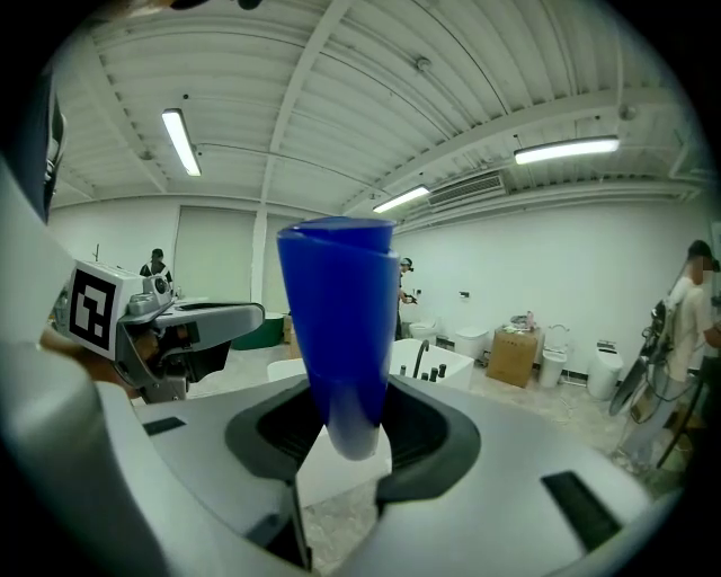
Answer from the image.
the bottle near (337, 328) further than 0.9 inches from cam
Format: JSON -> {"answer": true}
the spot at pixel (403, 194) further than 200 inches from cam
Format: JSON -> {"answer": false}
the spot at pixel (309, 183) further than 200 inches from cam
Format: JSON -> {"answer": false}
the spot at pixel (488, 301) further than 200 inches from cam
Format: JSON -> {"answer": false}
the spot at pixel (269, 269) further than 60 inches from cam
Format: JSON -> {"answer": true}
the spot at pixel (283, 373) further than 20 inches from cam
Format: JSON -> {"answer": true}
